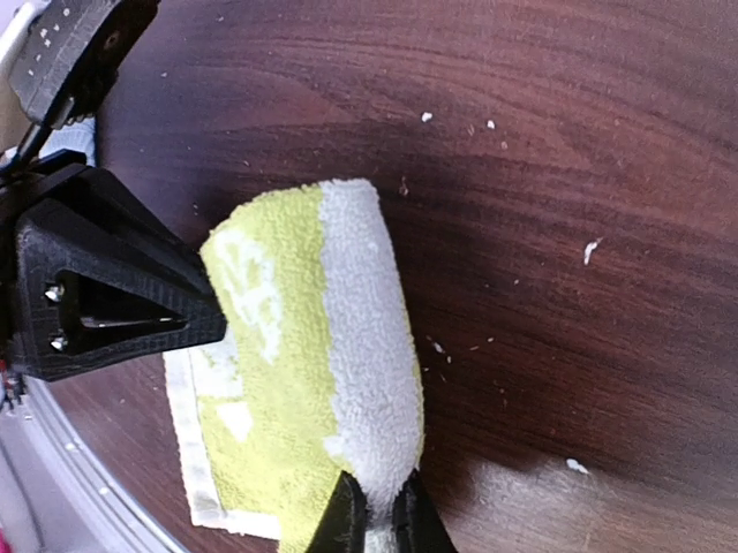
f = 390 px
(1) I need to know if the spot at pixel 683,73 is closer than 20 centimeters to the camera.
Solution: Yes.
(2) Please give distance of the spot at pixel 683,73 from the spot at pixel 175,300. (in centimetres) Leave out the unit.
Solution: 18.2
(3) I'd like to know the distance between the spot at pixel 668,39 and the spot at pixel 679,305. (in centimetres) Leave out the unit.
Solution: 8.5
(4) I'm trying to figure out if the spot at pixel 175,300 or the spot at pixel 637,213 is closer to the camera. Which?
Solution: spot at pixel 637,213
(5) Give me the range from the camera to the spot at pixel 668,39. (in centimetres) Leave out the unit.
Solution: 8.5
(6) Distance between the spot at pixel 570,438 and the spot at pixel 330,269 please
(in centimetres) Leave out the unit.
Solution: 9.0
